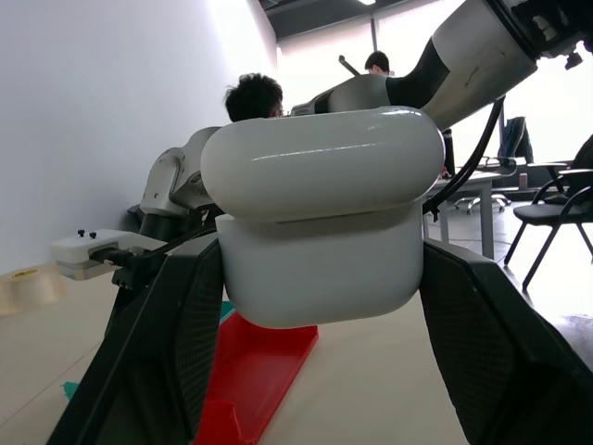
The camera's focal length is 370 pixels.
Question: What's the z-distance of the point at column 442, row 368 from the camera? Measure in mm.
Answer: around 81 mm

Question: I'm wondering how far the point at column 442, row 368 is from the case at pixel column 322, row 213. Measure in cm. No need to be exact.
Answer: around 4 cm

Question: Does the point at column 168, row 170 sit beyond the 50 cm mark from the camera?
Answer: no

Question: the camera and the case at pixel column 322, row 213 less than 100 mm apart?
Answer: yes

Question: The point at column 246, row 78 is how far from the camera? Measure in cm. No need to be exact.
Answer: around 100 cm

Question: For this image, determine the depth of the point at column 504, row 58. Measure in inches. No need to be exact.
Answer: around 10 in

